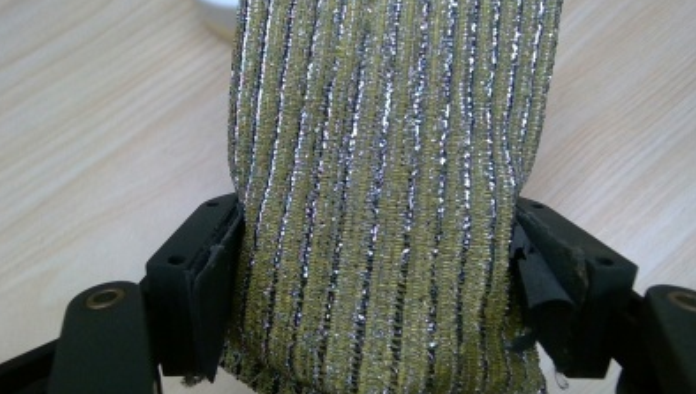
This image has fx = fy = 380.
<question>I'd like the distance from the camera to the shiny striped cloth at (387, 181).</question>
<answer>8 centimetres</answer>
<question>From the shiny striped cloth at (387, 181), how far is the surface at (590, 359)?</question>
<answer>5 centimetres</answer>
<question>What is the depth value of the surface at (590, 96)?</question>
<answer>17 centimetres</answer>
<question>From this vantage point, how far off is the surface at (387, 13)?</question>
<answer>8 centimetres</answer>
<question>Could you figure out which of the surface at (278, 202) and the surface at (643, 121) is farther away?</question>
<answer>the surface at (643, 121)</answer>
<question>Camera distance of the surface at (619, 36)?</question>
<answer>18 centimetres</answer>
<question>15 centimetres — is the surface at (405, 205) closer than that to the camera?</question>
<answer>yes</answer>
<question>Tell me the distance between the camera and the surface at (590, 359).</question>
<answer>7 centimetres</answer>
